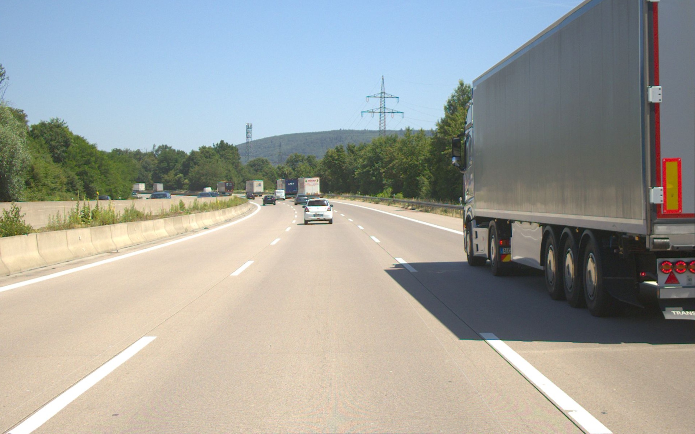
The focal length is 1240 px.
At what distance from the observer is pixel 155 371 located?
1081 cm

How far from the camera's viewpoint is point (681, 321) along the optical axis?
1455cm

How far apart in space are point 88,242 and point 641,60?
25.0 metres

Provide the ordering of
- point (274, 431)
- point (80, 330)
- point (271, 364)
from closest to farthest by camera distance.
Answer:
point (274, 431), point (271, 364), point (80, 330)

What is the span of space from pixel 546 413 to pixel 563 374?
1.90 m

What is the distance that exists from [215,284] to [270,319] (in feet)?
22.7

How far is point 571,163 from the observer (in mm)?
17070

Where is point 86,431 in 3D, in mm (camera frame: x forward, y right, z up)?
(8051, -1681, -1411)

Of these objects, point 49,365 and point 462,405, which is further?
point 49,365

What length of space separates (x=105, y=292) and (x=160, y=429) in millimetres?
12905

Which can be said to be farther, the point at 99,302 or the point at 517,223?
the point at 517,223

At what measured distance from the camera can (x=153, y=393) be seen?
9.49 meters

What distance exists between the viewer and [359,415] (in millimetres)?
8592

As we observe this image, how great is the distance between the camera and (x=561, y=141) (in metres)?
17.7

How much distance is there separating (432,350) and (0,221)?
19.9 metres

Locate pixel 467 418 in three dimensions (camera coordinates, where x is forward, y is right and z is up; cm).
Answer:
(834, 82, -138)

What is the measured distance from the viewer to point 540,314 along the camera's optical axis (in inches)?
612

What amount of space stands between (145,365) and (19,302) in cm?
819

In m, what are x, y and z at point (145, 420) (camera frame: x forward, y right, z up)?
(8.39, -1.35, -1.40)

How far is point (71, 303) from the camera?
18303 millimetres

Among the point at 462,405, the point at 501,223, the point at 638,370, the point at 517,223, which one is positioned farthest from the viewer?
the point at 501,223

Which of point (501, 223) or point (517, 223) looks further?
point (501, 223)

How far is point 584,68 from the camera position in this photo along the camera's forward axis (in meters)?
16.2
